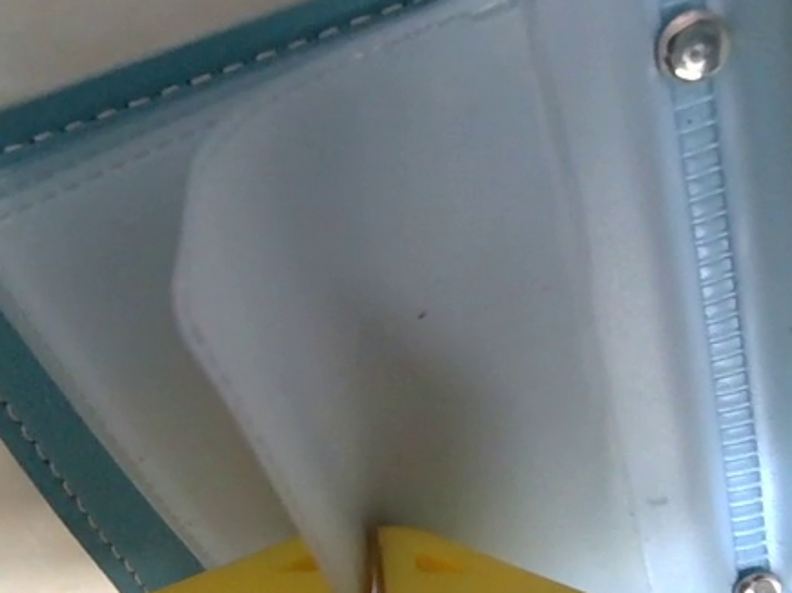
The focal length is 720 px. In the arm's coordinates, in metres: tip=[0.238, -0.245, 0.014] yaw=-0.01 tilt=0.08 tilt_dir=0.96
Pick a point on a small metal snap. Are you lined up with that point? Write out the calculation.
Small metal snap: at (696, 39)
Going straight down, the gripper lands at: (368, 545)
Gap right in the image ≈ 0.032 m
Gap up in the image ≈ 0.064 m
Image right, in the arm's axes = (cos(yaw), sin(yaw)) = (cos(-0.01), sin(-0.01)) = (1.000, -0.010)
Image up, in the arm's axes = (-sin(yaw), cos(yaw)) = (0.010, 1.000)
Move = gap right × image right + gap up × image up = 0.032 × (1.000, -0.010) + 0.064 × (0.010, 1.000) = (0.033, 0.064) m
Target = tip + move = (0.238, -0.245) + (0.033, 0.064) = (0.271, -0.181) m
Distance to move = √(0.033² + 0.064²) = 0.072 m
Lined up (within 0.02 m)? 0.072 ≥ 0.02, so no
